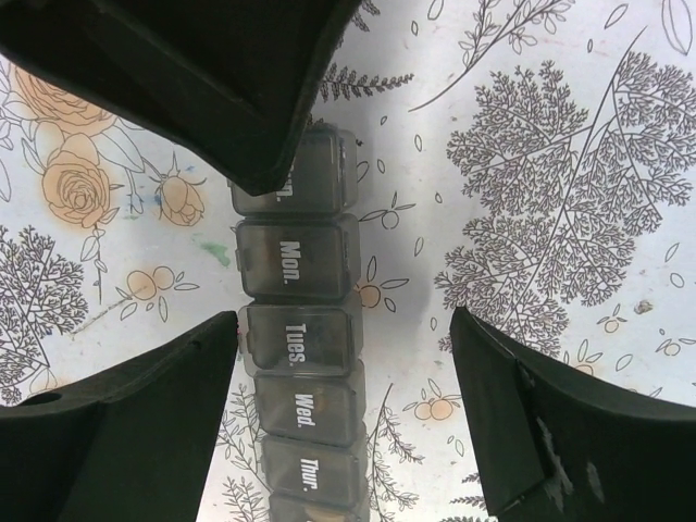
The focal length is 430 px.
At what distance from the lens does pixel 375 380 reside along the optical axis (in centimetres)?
18.0

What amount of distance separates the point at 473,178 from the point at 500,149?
14mm

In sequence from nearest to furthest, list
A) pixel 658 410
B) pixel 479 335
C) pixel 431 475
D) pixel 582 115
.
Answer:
pixel 658 410 → pixel 479 335 → pixel 582 115 → pixel 431 475

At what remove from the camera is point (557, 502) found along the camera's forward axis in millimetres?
74

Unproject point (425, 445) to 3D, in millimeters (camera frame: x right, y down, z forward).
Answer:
(34, 80, 190)

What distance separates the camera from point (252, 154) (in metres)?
0.112

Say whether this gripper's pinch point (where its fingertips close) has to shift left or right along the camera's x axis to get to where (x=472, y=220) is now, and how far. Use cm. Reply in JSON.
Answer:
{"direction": "right", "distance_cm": 4.8}

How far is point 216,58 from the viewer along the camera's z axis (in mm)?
85

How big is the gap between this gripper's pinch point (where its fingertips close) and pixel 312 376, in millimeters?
23

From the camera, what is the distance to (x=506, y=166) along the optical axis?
0.154 m

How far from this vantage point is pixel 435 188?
0.157m

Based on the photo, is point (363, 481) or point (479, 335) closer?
point (479, 335)

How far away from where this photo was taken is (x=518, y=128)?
0.150 meters

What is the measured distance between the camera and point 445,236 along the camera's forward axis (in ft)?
0.532

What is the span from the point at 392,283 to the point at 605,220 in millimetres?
83

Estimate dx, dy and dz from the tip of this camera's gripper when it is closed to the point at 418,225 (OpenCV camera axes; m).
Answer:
(0.028, -0.034, 0.012)

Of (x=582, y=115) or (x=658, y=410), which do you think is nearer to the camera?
(x=658, y=410)

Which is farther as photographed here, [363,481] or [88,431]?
[363,481]

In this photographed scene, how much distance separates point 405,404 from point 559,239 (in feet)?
0.301

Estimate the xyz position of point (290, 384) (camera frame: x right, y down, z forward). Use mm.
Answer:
(-21, 43, 154)

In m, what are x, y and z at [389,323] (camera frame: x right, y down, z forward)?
(0.017, 0.023, 0.173)

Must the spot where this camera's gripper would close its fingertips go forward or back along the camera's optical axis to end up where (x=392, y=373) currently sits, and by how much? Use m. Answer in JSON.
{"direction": "forward", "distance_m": 0.030}

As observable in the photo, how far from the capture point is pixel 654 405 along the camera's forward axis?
0.070 meters

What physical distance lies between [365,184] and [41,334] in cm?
15.0

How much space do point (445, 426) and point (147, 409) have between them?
0.138 m

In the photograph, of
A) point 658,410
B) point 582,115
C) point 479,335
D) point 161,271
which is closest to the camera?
point 658,410

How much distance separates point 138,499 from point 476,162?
140 mm
